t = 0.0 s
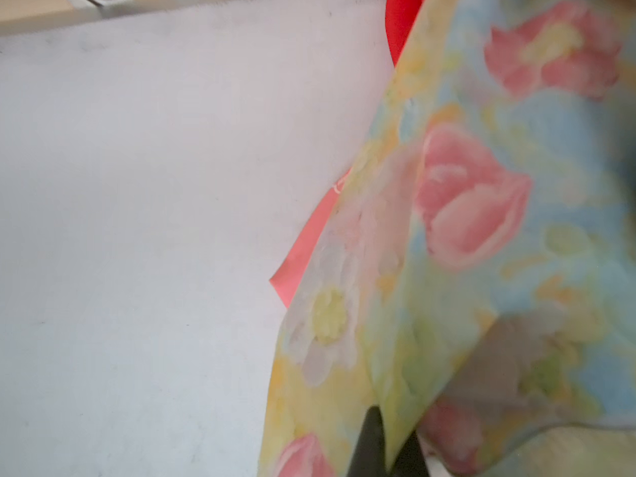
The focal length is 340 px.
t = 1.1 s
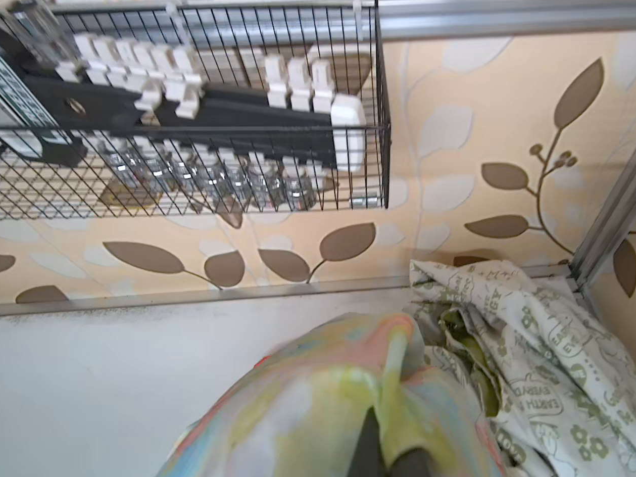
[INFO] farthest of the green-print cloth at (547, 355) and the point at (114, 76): green-print cloth at (547, 355)
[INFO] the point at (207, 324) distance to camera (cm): 62
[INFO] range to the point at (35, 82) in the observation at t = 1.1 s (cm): 27
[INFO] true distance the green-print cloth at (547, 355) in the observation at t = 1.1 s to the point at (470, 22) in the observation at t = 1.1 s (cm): 35
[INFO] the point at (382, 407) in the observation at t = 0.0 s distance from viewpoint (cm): 8
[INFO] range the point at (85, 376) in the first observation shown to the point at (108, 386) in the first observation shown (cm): 2
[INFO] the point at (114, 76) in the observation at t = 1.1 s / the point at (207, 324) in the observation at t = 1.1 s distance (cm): 44
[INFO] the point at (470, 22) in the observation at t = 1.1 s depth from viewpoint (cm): 30
